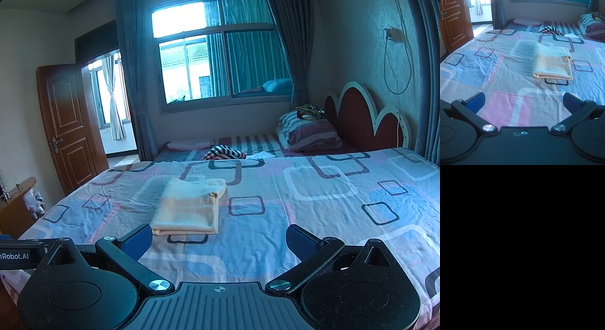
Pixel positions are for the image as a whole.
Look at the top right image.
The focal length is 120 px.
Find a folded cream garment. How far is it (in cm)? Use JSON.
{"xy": [552, 65], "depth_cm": 55.6}
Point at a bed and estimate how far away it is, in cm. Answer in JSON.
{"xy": [463, 59], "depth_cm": 61.2}
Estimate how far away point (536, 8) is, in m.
2.161
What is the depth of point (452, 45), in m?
2.294
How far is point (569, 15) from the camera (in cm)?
211.9
